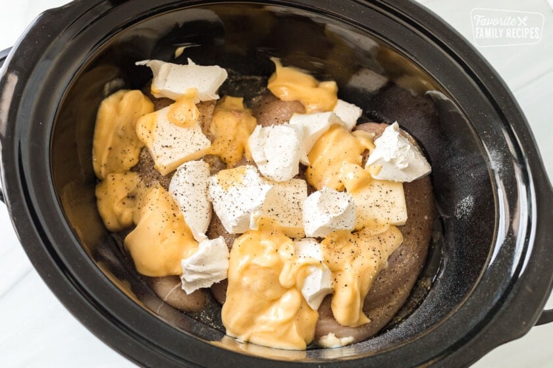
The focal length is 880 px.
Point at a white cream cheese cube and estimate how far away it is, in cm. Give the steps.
Pixel: (185, 79)
Opposite edges: (136, 64), (222, 83)
Span in pixels = √((222 − 136)² + (83 − 64)²) = 88 px
True span ≈ 5.0 cm
Depth = focal length × true span / span in pixels = 880 × 5.0 / 88 = 50.0 cm
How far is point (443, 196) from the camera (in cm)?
52.1
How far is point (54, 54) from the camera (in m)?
0.441
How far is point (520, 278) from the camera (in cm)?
44.0
